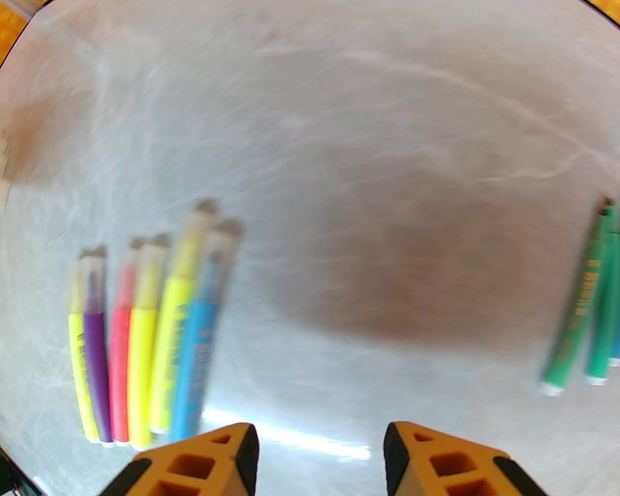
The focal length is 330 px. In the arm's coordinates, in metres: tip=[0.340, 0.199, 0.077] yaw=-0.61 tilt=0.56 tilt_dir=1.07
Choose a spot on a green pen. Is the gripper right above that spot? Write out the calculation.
Green pen: pixel (578, 319)
Spot straight below the gripper: (326, 373)
Error right in the image ≈ 0.149 m
Error up in the image ≈ 0.021 m
Image right, in the arm's axes = (cos(yaw), sin(yaw)) = (cos(-0.61), sin(-0.61)) = (0.820, -0.573)
Image up, in the arm's axes = (-sin(yaw), cos(yaw)) = (0.573, 0.820)
Move = error right × image right + error up × image up = 0.149 × (0.820, -0.573) + 0.021 × (0.573, 0.820) = (0.134, -0.068) m
Goal = tip + move = (0.340, 0.199) + (0.134, -0.068) = (0.474, 0.131) m
Length of the move = √(0.134² + (-0.068)²) = 0.150 m
Lined up (within 0.02 m)? 0.150 ≥ 0.02, so no
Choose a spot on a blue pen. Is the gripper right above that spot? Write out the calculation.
Blue pen: pixel (194, 355)
Spot straight below the gripper: (326, 373)
Error right in the image ≈ -0.068 m
Error up in the image ≈ 0.007 m
Image right, in the arm's axes = (cos(yaw), sin(yaw)) = (cos(-0.61), sin(-0.61)) = (0.820, -0.573)
Image up, in the arm's axes = (-sin(yaw), cos(yaw)) = (0.573, 0.820)
Move = error right × image right + error up × image up = -0.068 × (0.820, -0.573) + 0.007 × (0.573, 0.820) = (-0.052, 0.045) m
Goal = tip + move = (0.340, 0.199) + (-0.052, 0.045) = (0.288, 0.244) m
Length of the move = √((-0.052)² + 0.045²) = 0.069 m
Lined up (within 0.02 m)? 0.069 ≥ 0.02, so no
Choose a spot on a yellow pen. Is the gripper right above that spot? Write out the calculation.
Yellow pen: pixel (181, 279)
Spot straight below the gripper: (326, 373)
Error right in the image ≈ -0.078 m
Error up in the image ≈ 0.048 m
Image right, in the arm's axes = (cos(yaw), sin(yaw)) = (cos(-0.61), sin(-0.61)) = (0.820, -0.573)
Image up, in the arm's axes = (-sin(yaw), cos(yaw)) = (0.573, 0.820)
Move = error right × image right + error up × image up = -0.078 × (0.820, -0.573) + 0.048 × (0.573, 0.820) = (-0.036, 0.084) m
Goal = tip + move = (0.340, 0.199) + (-0.036, 0.084) = (0.304, 0.283) m
Length of the move = √((-0.036)² + 0.084²) = 0.091 m
Lined up (within 0.02 m)? 0.091 ≥ 0.02, so no
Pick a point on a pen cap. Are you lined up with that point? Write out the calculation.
Pen cap: pixel (93, 266)
Spot straight below the gripper: (326, 373)
Error right in the image ≈ -0.151 m
Error up in the image ≈ 0.057 m
Image right, in the arm's axes = (cos(yaw), sin(yaw)) = (cos(-0.61), sin(-0.61)) = (0.820, -0.573)
Image up, in the arm's axes = (-sin(yaw), cos(yaw)) = (0.573, 0.820)
Move = error right × image right + error up × image up = -0.151 × (0.820, -0.573) + 0.057 × (0.573, 0.820) = (-0.091, 0.133) m
Goal = tip + move = (0.340, 0.199) + (-0.091, 0.133) = (0.249, 0.332) m
Length of the move = √((-0.091)² + 0.133²) = 0.161 m
Lined up (within 0.02 m)? 0.161 ≥ 0.02, so no
